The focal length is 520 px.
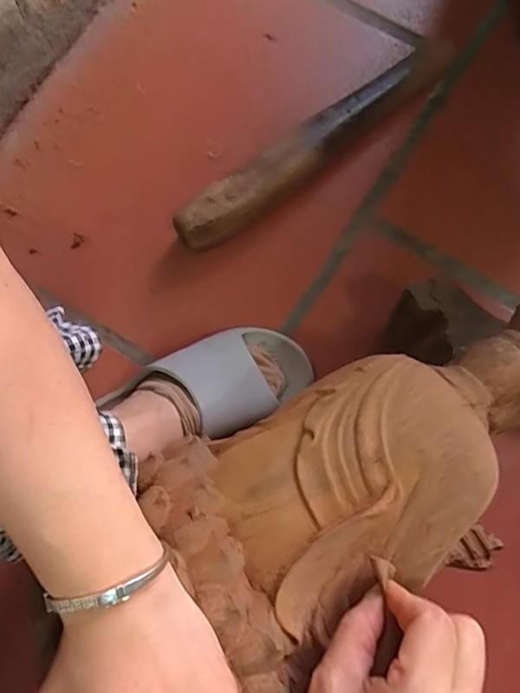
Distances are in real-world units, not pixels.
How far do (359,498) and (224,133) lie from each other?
485 millimetres

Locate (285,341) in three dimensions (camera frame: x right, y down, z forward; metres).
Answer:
(0.026, -0.005, 0.532)

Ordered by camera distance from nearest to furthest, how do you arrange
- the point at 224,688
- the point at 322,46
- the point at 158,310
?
the point at 224,688
the point at 158,310
the point at 322,46

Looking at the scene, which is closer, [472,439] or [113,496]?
[113,496]

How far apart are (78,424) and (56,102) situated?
550 millimetres

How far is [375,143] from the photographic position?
2.037ft

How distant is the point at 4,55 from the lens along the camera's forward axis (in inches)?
22.49

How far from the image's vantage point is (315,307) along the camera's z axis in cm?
56.2

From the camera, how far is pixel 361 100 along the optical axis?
0.61 m

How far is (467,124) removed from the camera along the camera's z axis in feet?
2.11

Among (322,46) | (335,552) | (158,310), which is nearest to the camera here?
(335,552)

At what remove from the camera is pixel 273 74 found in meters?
0.67

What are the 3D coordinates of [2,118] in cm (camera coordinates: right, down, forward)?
(-30.2, -26.8, 60.9)

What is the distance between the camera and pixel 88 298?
57.5cm

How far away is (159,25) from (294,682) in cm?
72.6

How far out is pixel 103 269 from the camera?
0.58m

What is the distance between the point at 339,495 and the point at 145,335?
1.113 feet

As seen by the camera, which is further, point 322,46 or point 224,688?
point 322,46

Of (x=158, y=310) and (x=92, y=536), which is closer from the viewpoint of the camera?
(x=92, y=536)

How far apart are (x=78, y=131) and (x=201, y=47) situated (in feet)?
0.62

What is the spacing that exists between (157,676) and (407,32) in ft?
2.52

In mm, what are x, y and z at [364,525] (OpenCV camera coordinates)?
(60, 102, 296)

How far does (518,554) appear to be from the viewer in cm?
51.8
